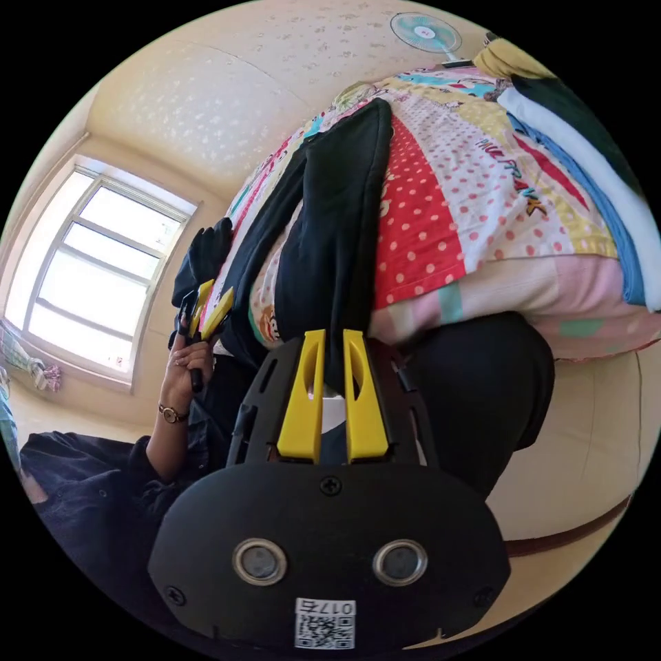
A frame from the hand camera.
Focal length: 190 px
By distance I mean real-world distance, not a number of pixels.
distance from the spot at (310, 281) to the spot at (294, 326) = 5.9 cm
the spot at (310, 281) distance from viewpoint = 20.7 cm
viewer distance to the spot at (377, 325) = 19.2 cm
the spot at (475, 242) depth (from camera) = 11.4 cm
